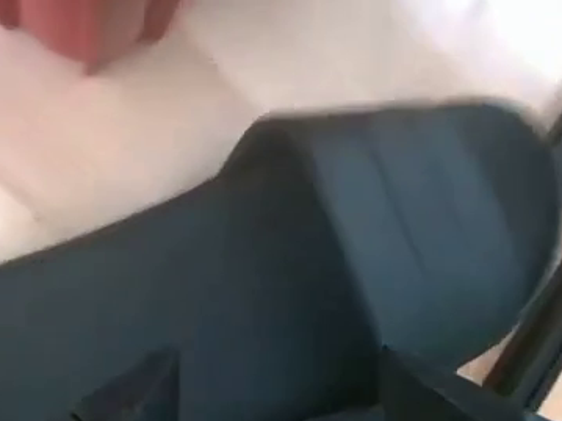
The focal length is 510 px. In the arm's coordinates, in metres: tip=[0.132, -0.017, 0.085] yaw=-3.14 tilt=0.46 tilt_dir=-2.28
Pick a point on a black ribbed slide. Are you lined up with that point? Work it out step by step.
Black ribbed slide: pixel (212, 313)
Going straight down, the gripper lands at: (214, 331)
Offset right in the picture ≈ 0.000 m
Offset up in the picture ≈ 0.006 m
Picture right, in the arm's axes = (cos(yaw), sin(yaw)) = (cos(-3.14), sin(-3.14)) = (-1.000, -0.002)
Picture up, in the arm's axes = (-sin(yaw), cos(yaw)) = (0.002, -1.000)
Move = offset right × picture right + offset up × picture up = 0.000 × (-1.000, -0.002) + 0.006 × (0.002, -1.000) = (0.000, -0.006) m
Target = tip + move = (0.132, -0.017) + (0.000, -0.006) = (0.132, -0.023) m
Distance to move = √(0.000² + (-0.006)²) = 0.006 m
Lined up (within 0.02 m)? 0.006 < 0.02, so yes
